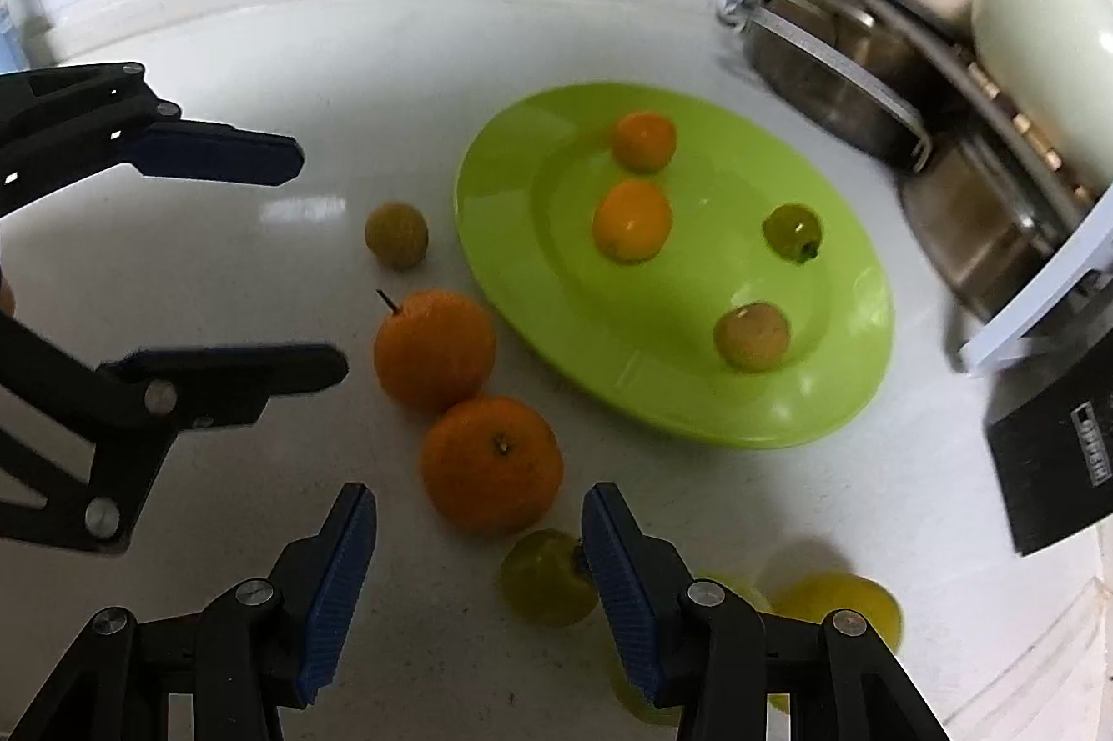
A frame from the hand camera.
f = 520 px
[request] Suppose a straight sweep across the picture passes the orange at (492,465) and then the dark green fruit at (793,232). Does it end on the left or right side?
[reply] right
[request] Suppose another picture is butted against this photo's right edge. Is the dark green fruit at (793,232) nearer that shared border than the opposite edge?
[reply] yes
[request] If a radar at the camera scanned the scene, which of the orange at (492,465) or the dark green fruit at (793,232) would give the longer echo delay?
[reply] the dark green fruit
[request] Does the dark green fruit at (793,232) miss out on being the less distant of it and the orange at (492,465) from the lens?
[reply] yes
